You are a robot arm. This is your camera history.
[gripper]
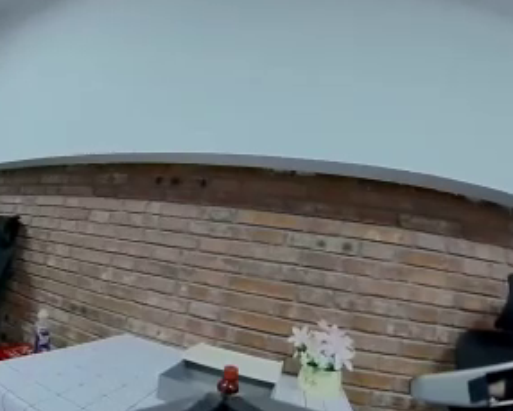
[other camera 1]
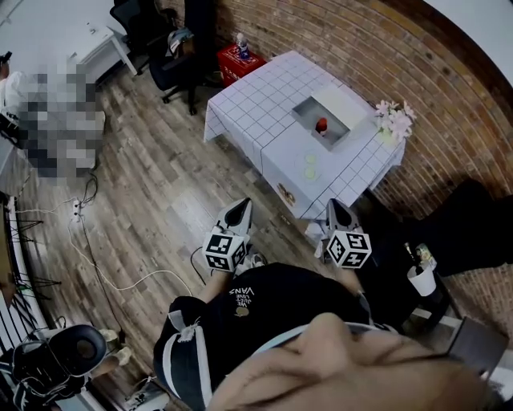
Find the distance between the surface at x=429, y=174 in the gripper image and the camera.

Approximately 77.3 centimetres.

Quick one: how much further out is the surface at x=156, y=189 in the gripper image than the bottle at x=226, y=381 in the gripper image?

Approximately 59.1 centimetres.

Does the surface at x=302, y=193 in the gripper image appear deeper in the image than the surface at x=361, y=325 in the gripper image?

Yes.

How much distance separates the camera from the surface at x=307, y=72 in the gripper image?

Approximately 92.4 centimetres.

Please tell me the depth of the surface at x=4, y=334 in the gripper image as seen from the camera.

Approximately 95.0 centimetres.

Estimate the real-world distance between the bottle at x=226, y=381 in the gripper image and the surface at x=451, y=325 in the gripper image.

Approximately 76.4 centimetres.

